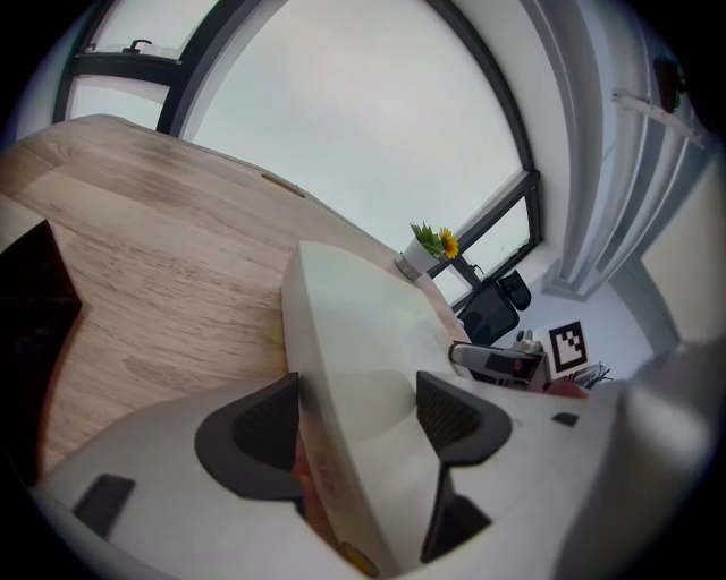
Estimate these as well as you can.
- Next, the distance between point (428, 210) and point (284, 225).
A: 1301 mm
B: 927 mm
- B
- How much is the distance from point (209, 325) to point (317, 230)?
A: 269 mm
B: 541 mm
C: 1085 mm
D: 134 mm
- A
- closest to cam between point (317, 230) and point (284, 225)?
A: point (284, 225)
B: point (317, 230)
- A
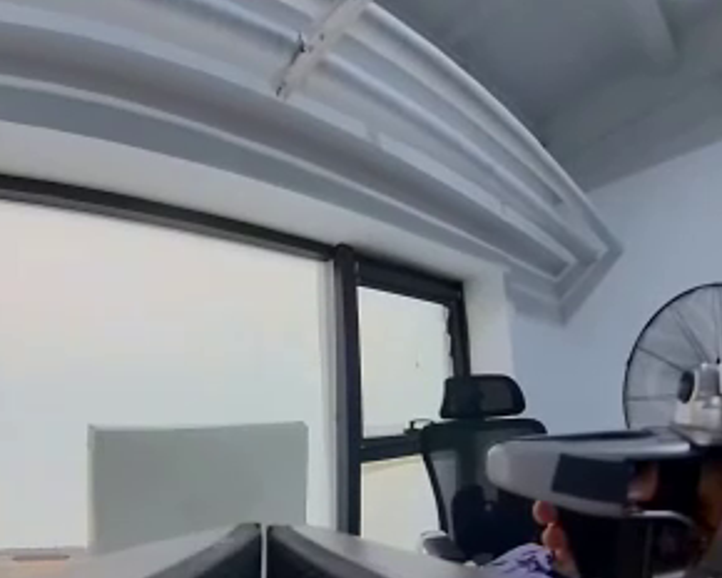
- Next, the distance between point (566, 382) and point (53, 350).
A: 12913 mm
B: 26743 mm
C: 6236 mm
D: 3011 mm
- D
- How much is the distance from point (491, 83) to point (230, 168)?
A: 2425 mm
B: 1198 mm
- A
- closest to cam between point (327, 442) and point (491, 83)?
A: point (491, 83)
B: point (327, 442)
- B
